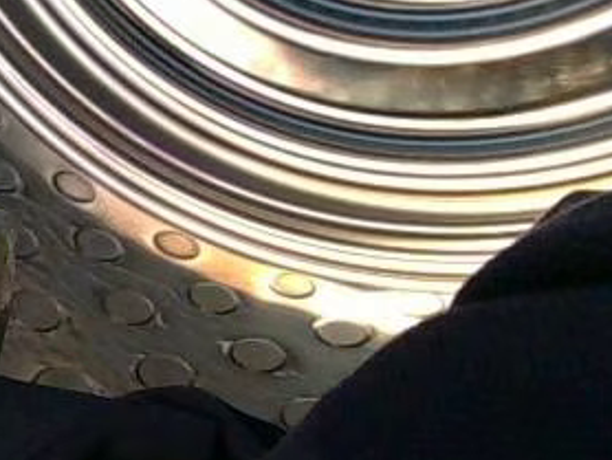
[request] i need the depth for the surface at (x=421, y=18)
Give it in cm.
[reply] 45.5 cm
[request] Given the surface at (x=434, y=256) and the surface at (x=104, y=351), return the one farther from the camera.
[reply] The surface at (x=434, y=256)
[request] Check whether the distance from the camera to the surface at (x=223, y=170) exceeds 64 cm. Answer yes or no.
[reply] No
